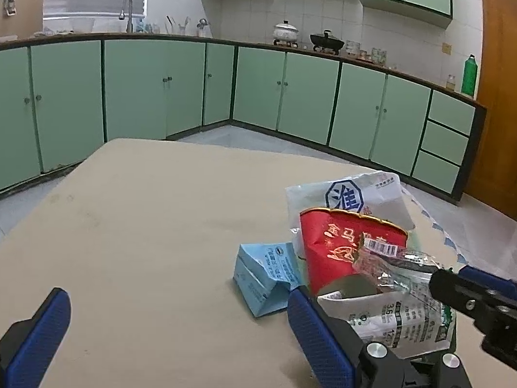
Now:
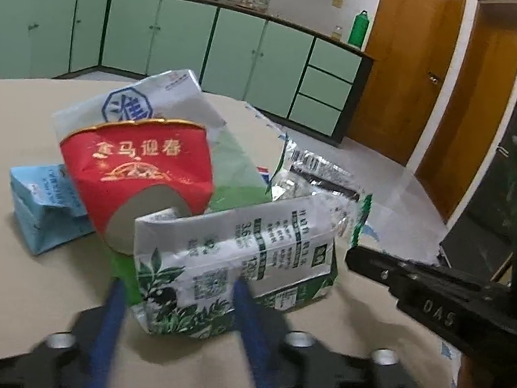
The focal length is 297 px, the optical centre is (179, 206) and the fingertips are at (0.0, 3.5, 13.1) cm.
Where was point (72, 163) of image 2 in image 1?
[306, 236]
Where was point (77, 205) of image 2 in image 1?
[291, 279]
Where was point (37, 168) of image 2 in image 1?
[259, 245]
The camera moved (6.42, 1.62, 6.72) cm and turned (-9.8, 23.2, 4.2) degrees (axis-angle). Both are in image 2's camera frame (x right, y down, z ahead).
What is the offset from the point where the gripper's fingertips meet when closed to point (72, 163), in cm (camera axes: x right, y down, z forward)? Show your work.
Match in image 1: (306, 236)
Lens distortion: too large to triangulate
Estimated depth ~ 14.7 cm
Right of the camera ~ -5.6 cm
Down from the camera ~ -2.2 cm
From the fingertips = (right, down, depth) - fingertips = (-5.6, -2.2, 14.7) - (0.0, 3.5, 13.1) = (-5.6, -5.7, 1.6) cm
Between the fingers? no
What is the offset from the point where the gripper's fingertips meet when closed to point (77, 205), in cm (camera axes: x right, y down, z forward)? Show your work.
Match in image 1: (291, 279)
Lens distortion: too large to triangulate
Estimated depth ~ 18.0 cm
Right of the camera ~ -6.5 cm
Down from the camera ~ -0.1 cm
From the fingertips = (right, down, depth) - fingertips = (-6.5, -0.1, 18.0) - (0.0, 3.5, 13.1) = (-6.5, -3.6, 4.9) cm
Between the fingers? no
